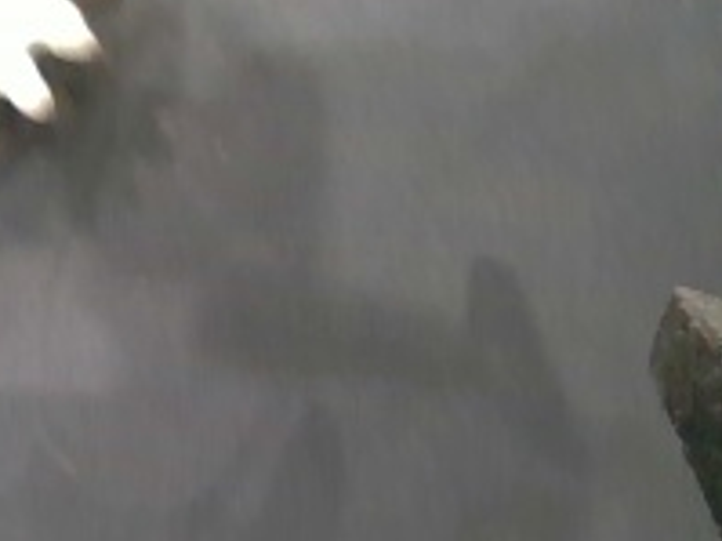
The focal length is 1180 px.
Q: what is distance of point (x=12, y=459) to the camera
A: 201 millimeters
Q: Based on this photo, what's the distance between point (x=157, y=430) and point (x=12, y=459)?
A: 27 millimeters
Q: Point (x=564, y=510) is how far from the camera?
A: 216 millimeters
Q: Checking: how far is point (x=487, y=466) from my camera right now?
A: 213 millimeters
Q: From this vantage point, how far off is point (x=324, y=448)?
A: 208 millimeters
